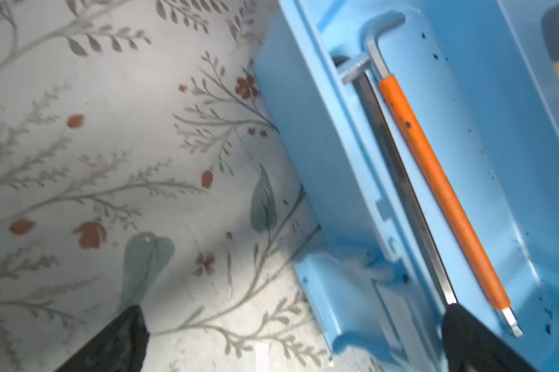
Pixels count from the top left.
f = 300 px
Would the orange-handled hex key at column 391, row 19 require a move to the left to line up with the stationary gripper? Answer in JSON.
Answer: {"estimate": true}
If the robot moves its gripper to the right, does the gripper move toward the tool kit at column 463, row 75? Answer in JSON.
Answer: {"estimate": true}
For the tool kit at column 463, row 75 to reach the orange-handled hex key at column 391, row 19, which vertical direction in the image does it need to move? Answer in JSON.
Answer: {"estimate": "up"}
